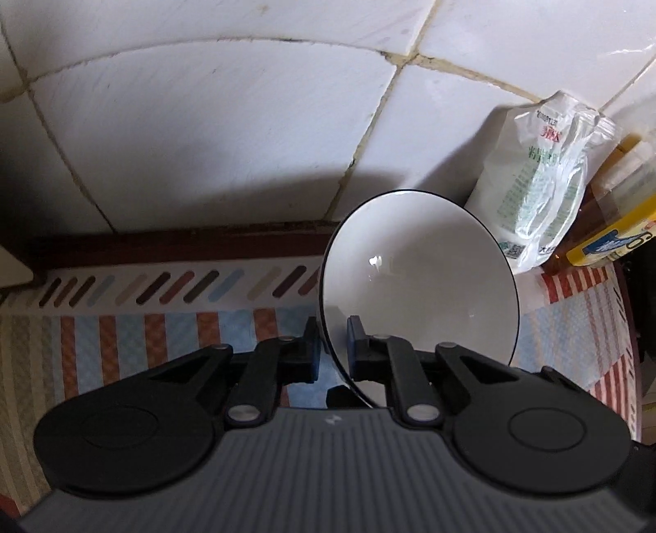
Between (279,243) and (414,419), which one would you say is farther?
(279,243)

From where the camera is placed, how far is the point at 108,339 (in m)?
0.155

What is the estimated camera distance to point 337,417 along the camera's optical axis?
0.061 m

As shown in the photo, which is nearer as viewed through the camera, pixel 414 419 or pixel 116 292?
pixel 414 419

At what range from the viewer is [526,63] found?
0.312 ft

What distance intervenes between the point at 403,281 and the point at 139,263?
174 mm

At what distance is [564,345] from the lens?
247 millimetres

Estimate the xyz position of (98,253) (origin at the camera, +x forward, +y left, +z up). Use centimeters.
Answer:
(17.3, 16.6, 0.2)

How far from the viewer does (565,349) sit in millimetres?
244

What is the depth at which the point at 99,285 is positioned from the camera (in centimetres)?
16.6

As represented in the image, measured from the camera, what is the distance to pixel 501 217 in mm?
178

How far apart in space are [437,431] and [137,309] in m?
0.187

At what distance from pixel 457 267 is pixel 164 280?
0.609 feet

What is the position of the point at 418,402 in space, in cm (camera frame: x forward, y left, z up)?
(6.4, -2.1, -3.4)

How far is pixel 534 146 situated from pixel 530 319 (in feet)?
0.563

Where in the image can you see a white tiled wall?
[213, 135]

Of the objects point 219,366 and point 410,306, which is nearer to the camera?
point 219,366

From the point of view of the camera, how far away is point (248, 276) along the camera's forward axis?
197 mm
